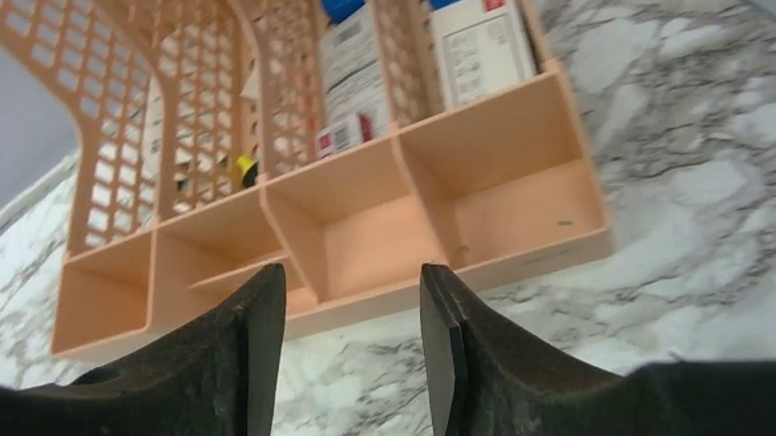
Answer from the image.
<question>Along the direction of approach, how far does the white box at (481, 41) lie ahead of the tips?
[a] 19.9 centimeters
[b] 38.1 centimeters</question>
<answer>[a]</answer>
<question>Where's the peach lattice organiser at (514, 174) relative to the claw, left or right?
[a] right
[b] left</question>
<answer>[a]</answer>
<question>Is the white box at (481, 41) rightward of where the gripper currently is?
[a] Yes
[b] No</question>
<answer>[a]</answer>
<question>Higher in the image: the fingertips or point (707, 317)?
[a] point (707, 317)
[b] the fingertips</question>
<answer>[b]</answer>
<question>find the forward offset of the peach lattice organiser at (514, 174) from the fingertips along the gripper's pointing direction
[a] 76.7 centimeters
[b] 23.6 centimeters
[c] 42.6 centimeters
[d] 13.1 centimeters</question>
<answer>[d]</answer>
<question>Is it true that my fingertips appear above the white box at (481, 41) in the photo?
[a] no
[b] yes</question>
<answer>[a]</answer>
